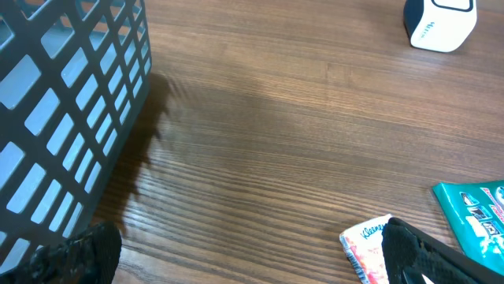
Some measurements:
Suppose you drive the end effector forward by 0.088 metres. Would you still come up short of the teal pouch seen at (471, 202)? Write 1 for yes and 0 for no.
1

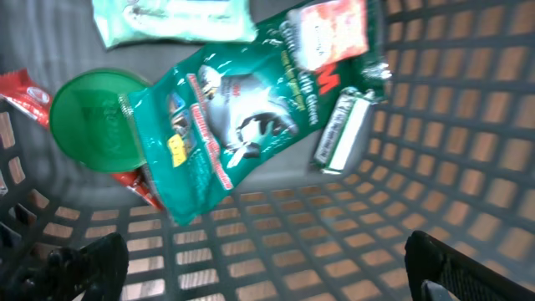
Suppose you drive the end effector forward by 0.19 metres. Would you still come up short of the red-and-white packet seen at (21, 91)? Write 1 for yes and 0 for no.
0

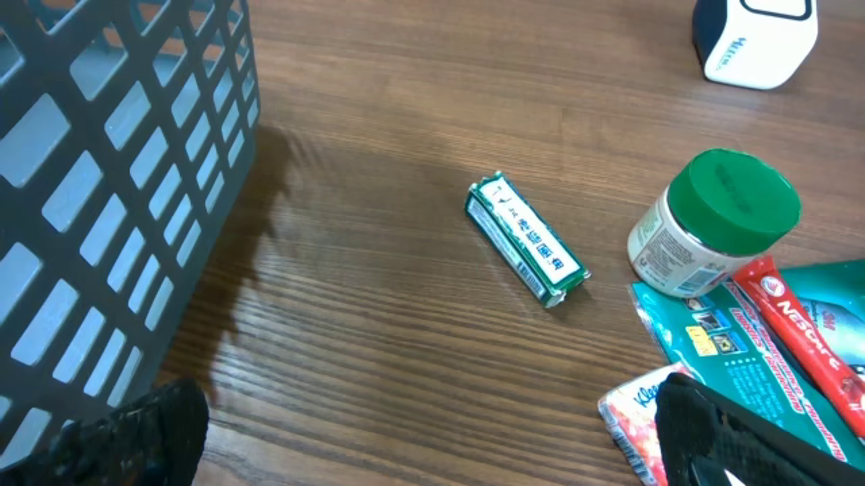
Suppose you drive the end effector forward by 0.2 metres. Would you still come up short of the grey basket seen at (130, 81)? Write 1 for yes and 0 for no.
0

